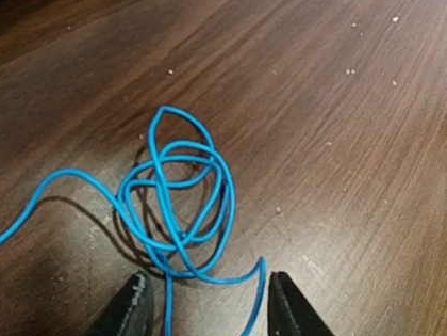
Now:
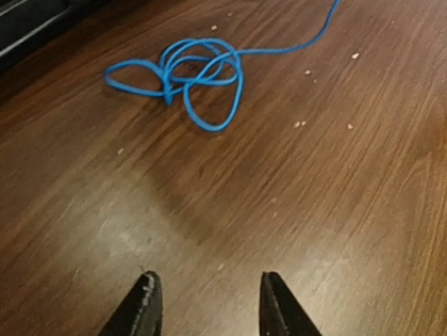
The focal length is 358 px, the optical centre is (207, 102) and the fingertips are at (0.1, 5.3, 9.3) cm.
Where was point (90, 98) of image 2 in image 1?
[138, 15]
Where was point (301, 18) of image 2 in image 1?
out of view
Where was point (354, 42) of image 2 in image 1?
[394, 6]
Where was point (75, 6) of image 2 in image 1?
out of view
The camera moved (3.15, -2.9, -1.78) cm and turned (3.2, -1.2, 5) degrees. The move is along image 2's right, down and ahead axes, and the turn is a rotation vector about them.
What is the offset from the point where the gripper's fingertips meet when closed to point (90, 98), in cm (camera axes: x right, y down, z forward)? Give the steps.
In image 1: (138, 15)
Lens distortion: small
Corrected for the turn = (138, 15) rotated by (-3.2, 1.2, -5) degrees = (140, 42)
Shift in y = 42 - 98 = -56 px
Pixels from centre = 42 - 102 = -60 px
Depth = (focal length · move down - pixels from centre · move ahead) / shift = (358 · (-2.9) - (-60) · (-1.78)) / (-56) = (-1038.2 - 106.8) / (-56) = -1145 / (-56) = 20.4 cm
Right of the camera ≈ -6.9 cm
Down from the camera ≈ -0.2 cm
From the fingertips = (right, down, depth) - fingertips = (-6.9, -0.2, 20.4) - (0.1, 5.3, 9.3) = (-7.0, -5.5, 11.1) cm
Is that point where the fingertips would close? no
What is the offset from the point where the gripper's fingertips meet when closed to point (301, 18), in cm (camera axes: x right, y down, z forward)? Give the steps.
In image 1: out of view, so can't triangulate
Estimated depth ≈ 29.1 cm
Right of the camera ≈ 8.0 cm
Down from the camera ≈ -7.1 cm
From the fingertips = (right, down, depth) - fingertips = (8.0, -7.1, 29.1) - (0.1, 5.3, 9.3) = (7.9, -12.4, 19.8) cm
Is that point where the fingertips would close? no
